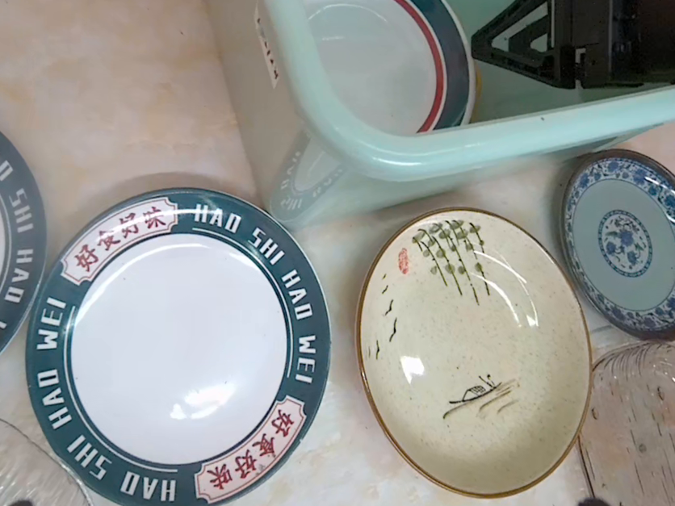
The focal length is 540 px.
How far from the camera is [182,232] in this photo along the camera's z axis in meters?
0.351

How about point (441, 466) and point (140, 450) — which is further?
point (441, 466)

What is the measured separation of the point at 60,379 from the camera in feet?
1.015

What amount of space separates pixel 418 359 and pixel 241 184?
0.556ft

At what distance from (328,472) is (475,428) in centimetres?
10.8

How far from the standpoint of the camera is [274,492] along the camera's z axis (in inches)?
13.61

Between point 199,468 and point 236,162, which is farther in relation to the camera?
point 236,162

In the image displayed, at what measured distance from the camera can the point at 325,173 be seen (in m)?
0.260

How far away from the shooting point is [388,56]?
417mm

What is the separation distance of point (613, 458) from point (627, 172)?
0.722ft

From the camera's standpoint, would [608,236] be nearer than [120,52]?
No

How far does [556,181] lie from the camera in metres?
0.467

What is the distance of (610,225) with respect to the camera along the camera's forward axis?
469 millimetres

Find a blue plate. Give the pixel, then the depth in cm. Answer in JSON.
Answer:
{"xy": [635, 244], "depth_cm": 47.3}

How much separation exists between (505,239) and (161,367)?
257mm

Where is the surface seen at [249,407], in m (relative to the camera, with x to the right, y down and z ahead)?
(-0.057, 0.090, 0.345)

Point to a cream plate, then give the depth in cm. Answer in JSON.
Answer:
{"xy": [471, 349], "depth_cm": 40.2}

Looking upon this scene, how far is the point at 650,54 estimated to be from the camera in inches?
11.61

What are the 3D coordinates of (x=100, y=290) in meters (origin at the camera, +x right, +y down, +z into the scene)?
(-0.148, 0.021, 0.330)
